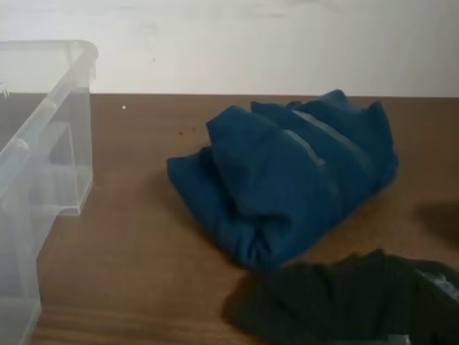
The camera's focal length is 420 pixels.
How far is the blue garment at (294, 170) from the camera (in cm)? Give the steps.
Actual size ≈ 11.3 cm
Edge pixels: (244, 109), (337, 223)
Apparent size = sqrt((337 - 244)^2 + (223 - 109)^2) = 147 px
Distance from the camera = focal length * actual size / apparent size = 420 * 11.3 / 147 = 32.3 cm
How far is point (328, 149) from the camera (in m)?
0.346
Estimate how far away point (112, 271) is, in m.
0.325
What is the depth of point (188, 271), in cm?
32.3
